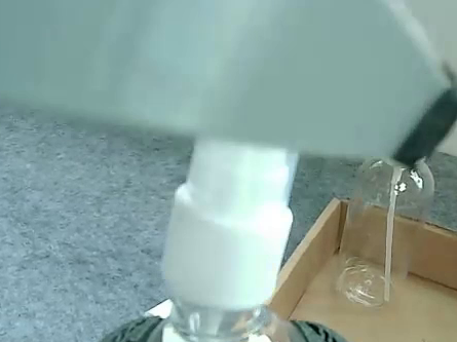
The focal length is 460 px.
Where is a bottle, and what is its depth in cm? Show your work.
Position in the image: (393, 194)
Edge pixels: (346, 218), (416, 239)
Size in pixels = √((416 - 346)² + (239 - 218)²) = 73 px
Physical size ≈ 3.9 cm
Depth = focal length × physical size / size in pixels = 460 × 3.9 / 73 = 24.6 cm
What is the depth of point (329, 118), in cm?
5.7
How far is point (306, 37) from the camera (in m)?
0.051
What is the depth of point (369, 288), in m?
0.293
